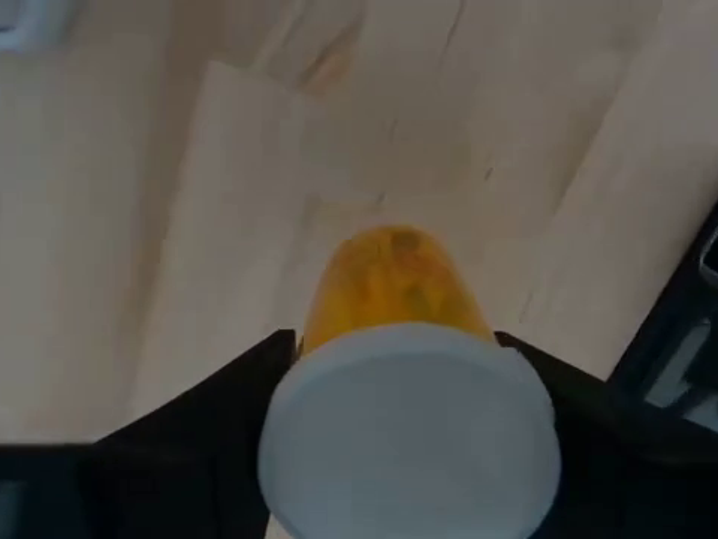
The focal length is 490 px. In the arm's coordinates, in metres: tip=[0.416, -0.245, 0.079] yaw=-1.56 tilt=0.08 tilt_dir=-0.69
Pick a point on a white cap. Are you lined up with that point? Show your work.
White cap: at (404, 448)
Where the gripper would land: (399, 358)
Offset right in the image ≈ -0.005 m
Offset up in the image ≈ 0.005 m (measured parallel to the ground, though from here the point appears below the landing spot)
Image right, in the arm's axes = (cos(yaw), sin(yaw)) = (cos(-1.56), sin(-1.56)) = (0.011, -1.000)
Image up, in the arm's axes = (-sin(yaw), cos(yaw)) = (1.000, 0.011)
Move = offset right × image right + offset up × image up = -0.005 × (0.011, -1.000) + 0.005 × (1.000, 0.011) = (0.005, 0.005) m
Target = tip + move = (0.416, -0.245) + (0.005, 0.005) = (0.421, -0.240) m
Distance to move = √(0.005² + 0.005²) = 0.007 m
Lined up (within 0.02 m)? 0.007 < 0.02, so yes
